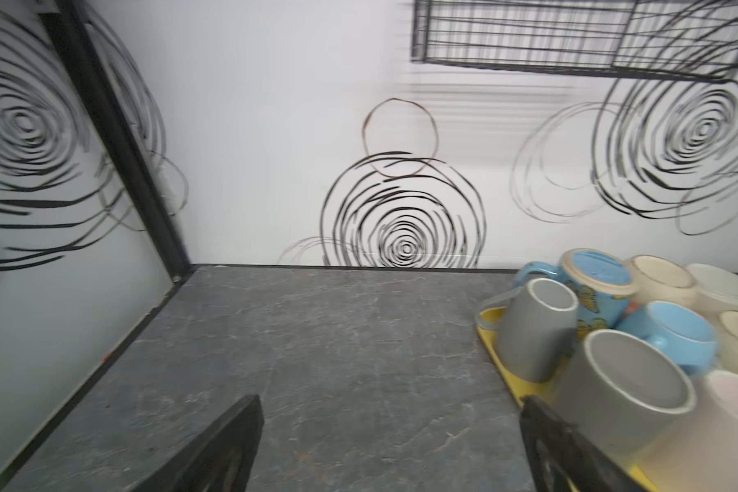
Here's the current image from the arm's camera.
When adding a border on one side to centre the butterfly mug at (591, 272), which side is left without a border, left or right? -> Left
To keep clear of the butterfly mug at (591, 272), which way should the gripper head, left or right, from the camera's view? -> Left
